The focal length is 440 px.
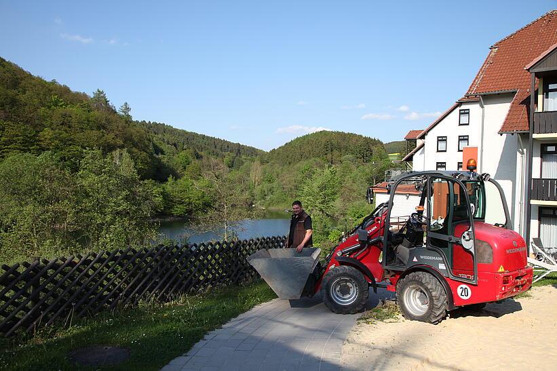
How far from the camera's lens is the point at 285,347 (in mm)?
5910

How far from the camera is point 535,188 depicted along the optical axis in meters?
19.1

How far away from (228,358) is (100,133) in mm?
69975

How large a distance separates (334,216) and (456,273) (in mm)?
40963

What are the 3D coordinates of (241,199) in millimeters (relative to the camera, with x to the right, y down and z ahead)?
(-2646, 962, 31031)

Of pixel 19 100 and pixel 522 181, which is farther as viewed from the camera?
pixel 19 100

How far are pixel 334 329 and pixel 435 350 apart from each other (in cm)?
163

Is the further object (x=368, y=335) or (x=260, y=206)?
(x=260, y=206)

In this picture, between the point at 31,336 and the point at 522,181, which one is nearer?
the point at 31,336

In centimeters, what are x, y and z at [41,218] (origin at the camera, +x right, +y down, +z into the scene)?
(-1316, 185, 2433)

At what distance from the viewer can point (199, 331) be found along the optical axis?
641 cm

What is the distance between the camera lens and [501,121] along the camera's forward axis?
24.2 meters

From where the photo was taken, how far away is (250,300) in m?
8.81

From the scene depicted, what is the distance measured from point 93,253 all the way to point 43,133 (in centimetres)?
6171

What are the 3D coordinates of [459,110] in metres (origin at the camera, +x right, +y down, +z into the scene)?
(12.69, -5.23, 30.66)

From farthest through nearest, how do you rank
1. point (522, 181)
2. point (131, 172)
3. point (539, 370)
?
point (131, 172)
point (522, 181)
point (539, 370)

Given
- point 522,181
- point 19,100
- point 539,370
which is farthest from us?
point 19,100

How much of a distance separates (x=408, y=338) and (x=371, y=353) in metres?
0.87

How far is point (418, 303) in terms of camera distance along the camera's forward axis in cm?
741

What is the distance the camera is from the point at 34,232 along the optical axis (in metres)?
23.9

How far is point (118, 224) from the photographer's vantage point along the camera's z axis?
25.6 meters

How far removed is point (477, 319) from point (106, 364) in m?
5.95

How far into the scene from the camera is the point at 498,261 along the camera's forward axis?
6723 mm
